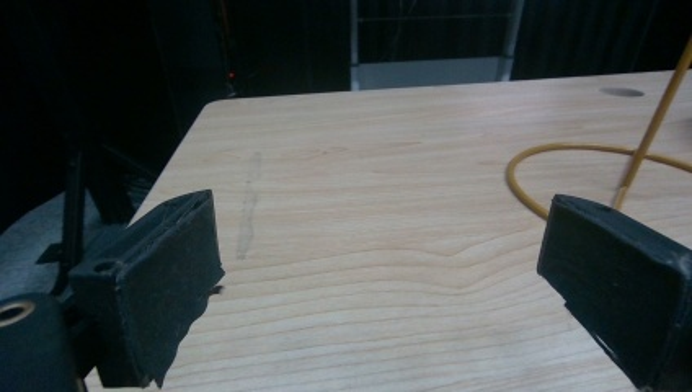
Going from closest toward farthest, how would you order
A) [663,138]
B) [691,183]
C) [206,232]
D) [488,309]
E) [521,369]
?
[206,232] → [521,369] → [488,309] → [691,183] → [663,138]

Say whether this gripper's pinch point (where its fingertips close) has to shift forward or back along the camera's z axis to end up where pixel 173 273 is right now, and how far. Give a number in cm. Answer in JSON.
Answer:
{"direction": "back", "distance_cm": 4.2}

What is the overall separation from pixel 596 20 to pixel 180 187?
8.404 ft

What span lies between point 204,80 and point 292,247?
1.25 meters

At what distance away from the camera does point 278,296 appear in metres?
0.18

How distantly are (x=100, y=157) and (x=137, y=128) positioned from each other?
16.9 cm

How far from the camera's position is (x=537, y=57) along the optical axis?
82.74 inches

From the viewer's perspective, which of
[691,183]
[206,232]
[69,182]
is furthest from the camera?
[69,182]

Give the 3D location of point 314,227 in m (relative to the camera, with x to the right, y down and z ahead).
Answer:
(-0.021, 0.021, 0.233)

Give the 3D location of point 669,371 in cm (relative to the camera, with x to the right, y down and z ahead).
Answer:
(5.6, 3.0, 6.1)

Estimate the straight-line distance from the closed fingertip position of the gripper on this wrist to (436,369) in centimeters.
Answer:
7.8

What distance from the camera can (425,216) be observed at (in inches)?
9.44

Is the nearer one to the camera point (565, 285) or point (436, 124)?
point (565, 285)

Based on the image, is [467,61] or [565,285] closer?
[565,285]

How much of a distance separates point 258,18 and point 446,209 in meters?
1.72

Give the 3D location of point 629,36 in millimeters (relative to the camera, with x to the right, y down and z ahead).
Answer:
(1670, -942, 2074)

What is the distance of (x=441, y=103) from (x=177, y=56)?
1.10 metres

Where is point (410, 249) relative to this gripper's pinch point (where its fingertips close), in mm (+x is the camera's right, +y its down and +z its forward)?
(29, 24, 98)

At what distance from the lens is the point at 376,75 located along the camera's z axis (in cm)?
173.3

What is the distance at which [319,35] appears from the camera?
1605 mm

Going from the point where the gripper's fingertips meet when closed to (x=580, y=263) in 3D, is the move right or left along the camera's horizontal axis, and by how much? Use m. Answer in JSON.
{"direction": "right", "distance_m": 0.044}

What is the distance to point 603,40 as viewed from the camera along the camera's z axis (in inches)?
82.17

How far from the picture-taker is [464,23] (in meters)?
1.83

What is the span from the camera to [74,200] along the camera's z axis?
1.11 m

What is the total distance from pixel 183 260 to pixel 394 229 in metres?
0.17

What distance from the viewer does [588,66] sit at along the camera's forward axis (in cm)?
216.9

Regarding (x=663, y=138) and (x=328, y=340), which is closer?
(x=328, y=340)
